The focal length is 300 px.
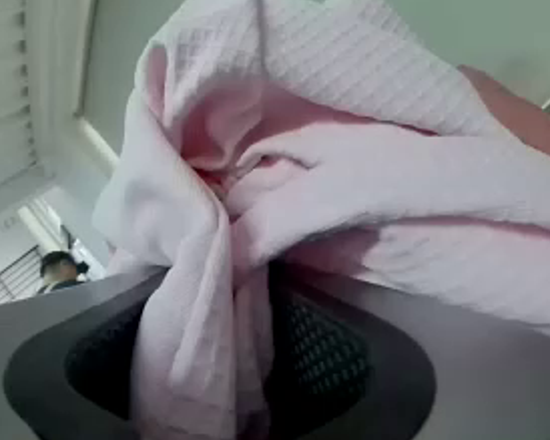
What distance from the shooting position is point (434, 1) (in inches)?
29.46

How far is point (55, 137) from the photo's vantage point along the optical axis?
84.60 inches

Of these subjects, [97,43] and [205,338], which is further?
[97,43]

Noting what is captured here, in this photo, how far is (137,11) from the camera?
1.21 metres

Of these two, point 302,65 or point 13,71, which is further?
point 13,71

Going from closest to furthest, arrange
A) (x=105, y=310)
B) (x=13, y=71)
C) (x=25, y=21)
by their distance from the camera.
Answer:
(x=105, y=310) → (x=25, y=21) → (x=13, y=71)

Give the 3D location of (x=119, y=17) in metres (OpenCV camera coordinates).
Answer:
(-0.868, -1.076, 1.275)

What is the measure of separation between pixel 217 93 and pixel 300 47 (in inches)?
1.28

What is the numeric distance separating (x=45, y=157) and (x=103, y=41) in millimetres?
1572

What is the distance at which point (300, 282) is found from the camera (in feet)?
0.33

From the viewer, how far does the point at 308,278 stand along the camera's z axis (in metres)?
0.10

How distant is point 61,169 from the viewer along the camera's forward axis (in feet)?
8.16

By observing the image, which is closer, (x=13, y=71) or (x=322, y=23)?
(x=322, y=23)

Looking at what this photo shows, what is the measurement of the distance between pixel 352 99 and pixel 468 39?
1.05 metres

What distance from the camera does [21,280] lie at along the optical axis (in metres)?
5.12

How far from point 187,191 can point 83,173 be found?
272.3 centimetres

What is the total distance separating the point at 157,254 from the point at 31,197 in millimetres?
3312

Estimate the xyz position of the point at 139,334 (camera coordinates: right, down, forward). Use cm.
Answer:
(-3.9, 3.6, 8.8)

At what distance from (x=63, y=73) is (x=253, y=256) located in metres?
2.32

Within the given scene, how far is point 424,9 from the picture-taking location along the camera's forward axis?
77.8 cm

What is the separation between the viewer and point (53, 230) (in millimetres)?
4601

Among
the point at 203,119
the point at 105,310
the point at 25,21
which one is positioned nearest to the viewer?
the point at 105,310

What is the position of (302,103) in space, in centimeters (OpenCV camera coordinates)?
(1.0, -3.9, 9.9)
